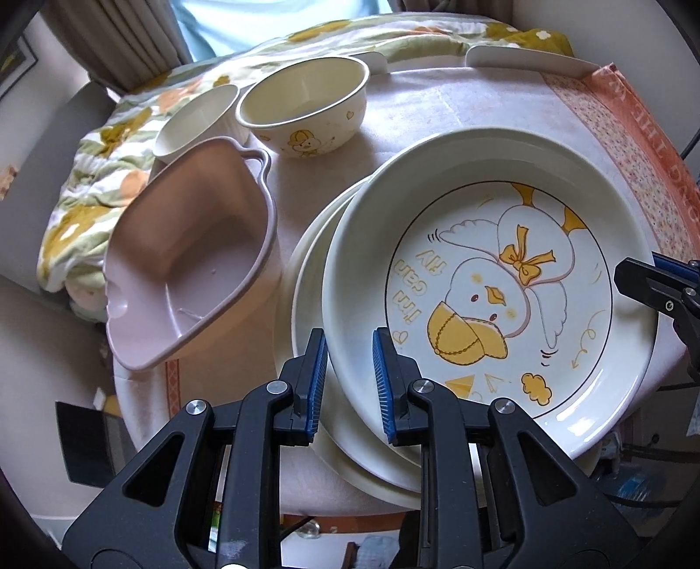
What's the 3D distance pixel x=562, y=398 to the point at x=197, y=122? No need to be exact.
approx. 39 cm
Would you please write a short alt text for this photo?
Stacked plates, bowls and a pink basin sit on a table in front of a robotic gripper.
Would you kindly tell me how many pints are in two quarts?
There are four pints in two quarts.
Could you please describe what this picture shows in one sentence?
A wide-angle view shows a dark gripper near a stack of pale plates, the top one with a cartoon bird, beside a pink basin and two bowls on a covered table, with patterned bedding behind.
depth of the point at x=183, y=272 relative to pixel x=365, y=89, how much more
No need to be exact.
approx. 3 cm
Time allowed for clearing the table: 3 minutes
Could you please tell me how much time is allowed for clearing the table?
The time allowed for clearing the table is 3 minutes.
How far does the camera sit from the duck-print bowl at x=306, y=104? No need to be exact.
approx. 22 cm
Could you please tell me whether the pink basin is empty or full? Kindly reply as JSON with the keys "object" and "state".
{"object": "pink basin", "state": "empty"}
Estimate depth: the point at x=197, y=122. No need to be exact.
approx. 24 cm
